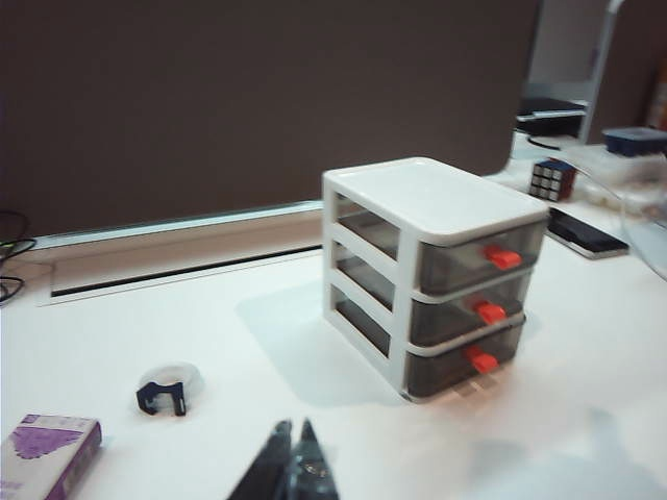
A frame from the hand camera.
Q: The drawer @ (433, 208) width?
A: 196 mm, roughly.
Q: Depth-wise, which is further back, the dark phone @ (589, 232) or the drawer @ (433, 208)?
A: The dark phone.
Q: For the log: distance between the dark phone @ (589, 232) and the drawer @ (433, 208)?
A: Best guess: 446 mm.
